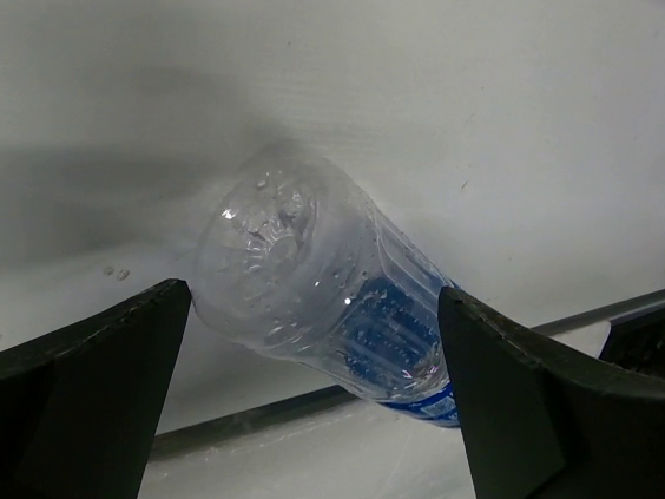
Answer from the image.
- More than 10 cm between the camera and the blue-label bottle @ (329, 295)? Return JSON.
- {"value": true}
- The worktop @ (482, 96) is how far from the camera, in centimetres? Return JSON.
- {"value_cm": 21.5}
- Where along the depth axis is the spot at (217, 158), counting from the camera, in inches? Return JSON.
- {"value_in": 6.4}
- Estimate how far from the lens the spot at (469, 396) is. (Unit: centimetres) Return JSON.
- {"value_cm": 11.6}
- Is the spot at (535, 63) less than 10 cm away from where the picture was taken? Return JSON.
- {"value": false}
